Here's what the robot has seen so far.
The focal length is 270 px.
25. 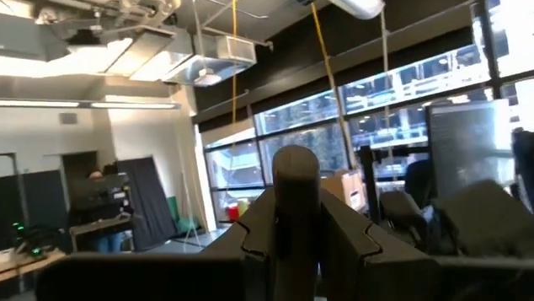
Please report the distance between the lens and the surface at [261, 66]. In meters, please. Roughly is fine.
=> Around 4.1 m
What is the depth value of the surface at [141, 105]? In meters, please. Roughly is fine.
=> Around 3.7 m
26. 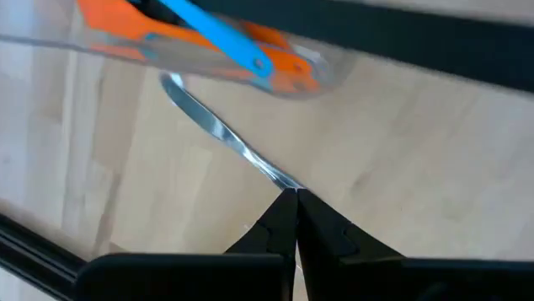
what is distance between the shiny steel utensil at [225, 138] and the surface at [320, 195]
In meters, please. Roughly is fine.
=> Around 0.1 m
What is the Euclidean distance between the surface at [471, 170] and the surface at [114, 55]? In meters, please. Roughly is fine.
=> Around 0.4 m
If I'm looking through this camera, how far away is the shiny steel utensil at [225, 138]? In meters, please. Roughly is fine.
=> Around 0.3 m
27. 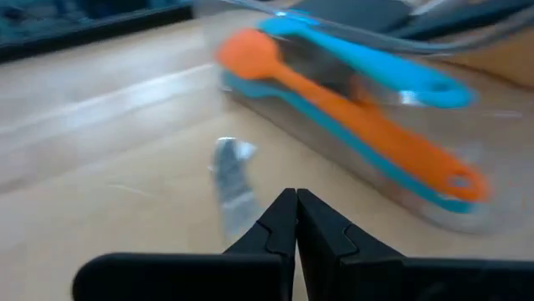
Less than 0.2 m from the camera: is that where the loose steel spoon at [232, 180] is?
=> Yep
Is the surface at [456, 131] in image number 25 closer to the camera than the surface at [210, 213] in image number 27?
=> Nope
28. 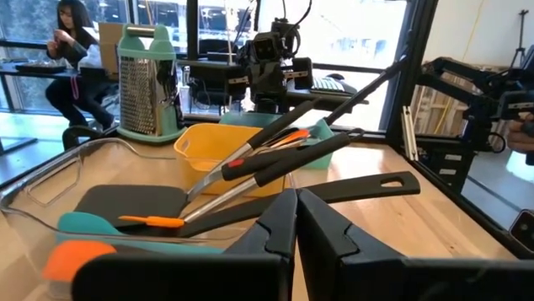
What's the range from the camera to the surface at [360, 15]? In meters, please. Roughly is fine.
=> Around 3.1 m
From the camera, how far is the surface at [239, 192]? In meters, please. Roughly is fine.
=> Around 0.3 m
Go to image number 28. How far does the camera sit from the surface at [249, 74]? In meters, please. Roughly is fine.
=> Around 0.6 m
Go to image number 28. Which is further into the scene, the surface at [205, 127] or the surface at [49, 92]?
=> The surface at [49, 92]
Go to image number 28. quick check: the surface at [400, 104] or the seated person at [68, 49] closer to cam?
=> The surface at [400, 104]
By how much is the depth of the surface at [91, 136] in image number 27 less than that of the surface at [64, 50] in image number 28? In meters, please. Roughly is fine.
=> 1.8 m
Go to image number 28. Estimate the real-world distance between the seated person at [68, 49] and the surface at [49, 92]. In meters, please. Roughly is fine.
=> Around 0.4 m
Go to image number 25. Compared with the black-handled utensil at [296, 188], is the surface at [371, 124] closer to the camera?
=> Nope
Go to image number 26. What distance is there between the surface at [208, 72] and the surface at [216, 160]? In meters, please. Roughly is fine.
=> Around 0.1 m
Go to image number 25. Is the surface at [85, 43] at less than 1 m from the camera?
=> Nope
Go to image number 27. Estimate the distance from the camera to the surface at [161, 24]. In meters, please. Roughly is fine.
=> Around 0.4 m
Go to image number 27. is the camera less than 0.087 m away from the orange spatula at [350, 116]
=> Nope
